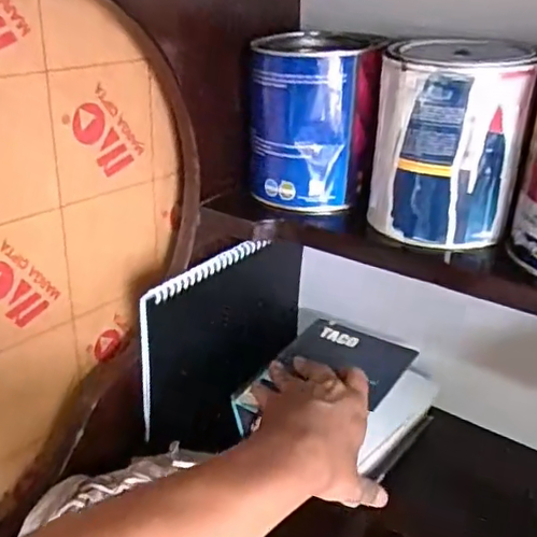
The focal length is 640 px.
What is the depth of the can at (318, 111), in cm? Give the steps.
Edges: (318, 31), (318, 215)
Real size ≈ 15.8 cm
Size in pixels = 215 - 31 = 184 px
Distance = focal length * real size / size in pixels = 640 * 15.8 / 184 = 55.0 cm
